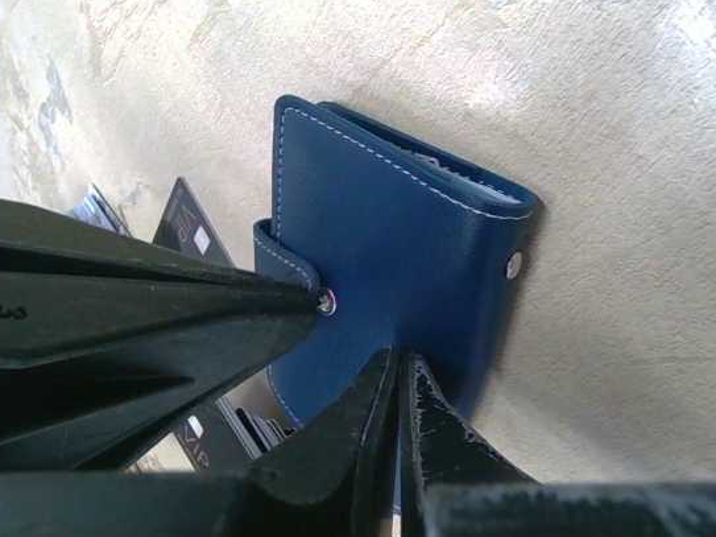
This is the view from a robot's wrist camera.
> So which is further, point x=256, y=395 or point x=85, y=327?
Point x=256, y=395, it's more distant.
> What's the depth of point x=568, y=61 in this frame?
Its depth is about 4.3 in.
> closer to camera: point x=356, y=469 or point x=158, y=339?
Point x=356, y=469 is closer.
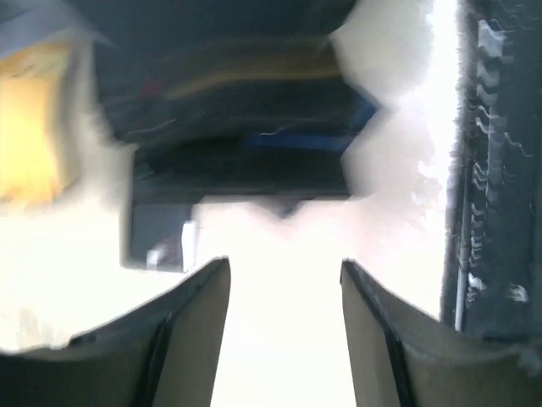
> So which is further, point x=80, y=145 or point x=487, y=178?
Point x=80, y=145, it's more distant.
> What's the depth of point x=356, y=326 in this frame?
Its depth is about 3.9 in.
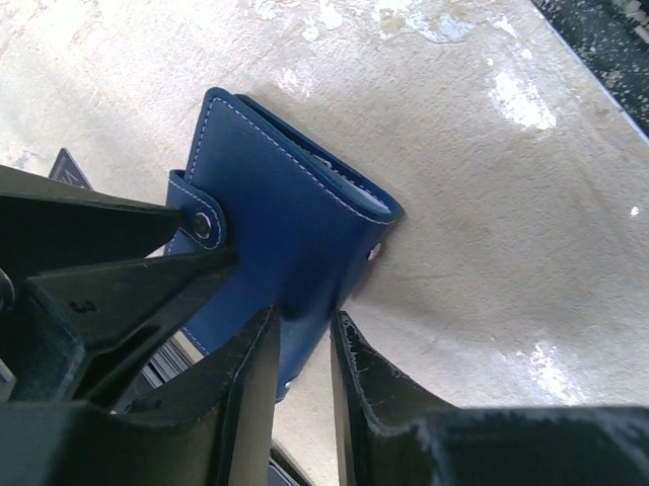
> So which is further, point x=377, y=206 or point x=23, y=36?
Point x=23, y=36, it's more distant.
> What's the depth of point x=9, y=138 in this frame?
Its depth is about 10.0 in.
